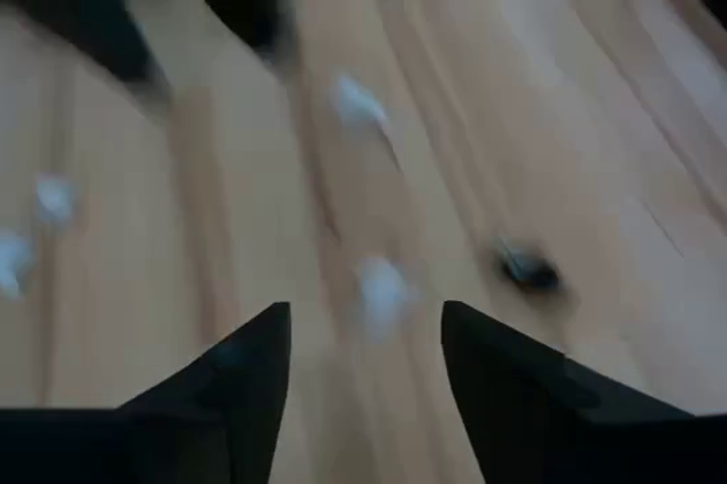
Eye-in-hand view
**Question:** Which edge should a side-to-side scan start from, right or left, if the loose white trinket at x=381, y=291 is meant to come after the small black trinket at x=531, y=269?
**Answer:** right

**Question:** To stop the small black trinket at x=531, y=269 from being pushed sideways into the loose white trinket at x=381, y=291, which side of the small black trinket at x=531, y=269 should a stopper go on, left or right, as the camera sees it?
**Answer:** left

